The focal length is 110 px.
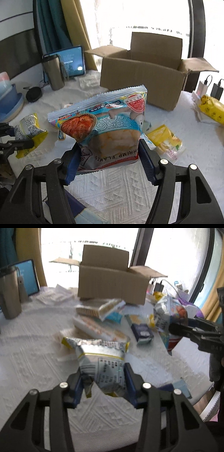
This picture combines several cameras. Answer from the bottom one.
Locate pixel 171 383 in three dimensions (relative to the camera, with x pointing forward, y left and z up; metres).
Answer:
(0.192, -0.132, -0.095)

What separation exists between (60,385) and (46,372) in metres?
0.125

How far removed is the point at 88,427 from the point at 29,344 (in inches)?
8.32

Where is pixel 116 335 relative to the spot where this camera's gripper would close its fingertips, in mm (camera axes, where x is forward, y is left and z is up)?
(92, -20, 43)

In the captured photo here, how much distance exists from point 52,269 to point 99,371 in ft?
6.727

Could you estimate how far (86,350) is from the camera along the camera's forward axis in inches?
3.74

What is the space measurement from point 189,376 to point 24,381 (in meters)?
0.400

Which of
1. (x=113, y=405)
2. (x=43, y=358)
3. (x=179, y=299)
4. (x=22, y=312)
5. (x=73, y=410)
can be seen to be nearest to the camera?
(x=73, y=410)

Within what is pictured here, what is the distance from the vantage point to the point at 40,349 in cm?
19.0

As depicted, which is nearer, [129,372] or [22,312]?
[129,372]

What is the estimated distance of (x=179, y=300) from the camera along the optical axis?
0.497 m

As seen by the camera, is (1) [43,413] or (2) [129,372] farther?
(2) [129,372]

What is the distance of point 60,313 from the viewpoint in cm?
28.6

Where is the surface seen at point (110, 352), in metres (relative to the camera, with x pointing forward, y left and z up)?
(0.102, 0.001, -0.012)

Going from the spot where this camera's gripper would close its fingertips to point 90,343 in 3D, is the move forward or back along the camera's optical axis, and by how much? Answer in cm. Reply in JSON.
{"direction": "back", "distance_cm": 2.7}

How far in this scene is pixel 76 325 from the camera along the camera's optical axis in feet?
0.640

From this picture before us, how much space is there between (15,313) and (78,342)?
1.015 feet

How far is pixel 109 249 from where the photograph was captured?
1.392ft

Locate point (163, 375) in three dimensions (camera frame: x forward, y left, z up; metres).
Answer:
(0.220, -0.123, -0.084)

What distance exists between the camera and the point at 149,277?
0.365 m

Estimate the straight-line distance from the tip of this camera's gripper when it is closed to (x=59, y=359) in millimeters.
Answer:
86

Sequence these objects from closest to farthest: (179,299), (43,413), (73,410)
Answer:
(43,413) < (73,410) < (179,299)

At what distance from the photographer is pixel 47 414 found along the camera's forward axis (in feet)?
0.356

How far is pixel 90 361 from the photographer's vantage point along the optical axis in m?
0.088

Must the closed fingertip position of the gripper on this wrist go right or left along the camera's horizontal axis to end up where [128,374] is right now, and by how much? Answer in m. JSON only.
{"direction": "right", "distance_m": 0.026}

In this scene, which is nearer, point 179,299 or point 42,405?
point 42,405

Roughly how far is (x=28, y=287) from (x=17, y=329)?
21.6 centimetres
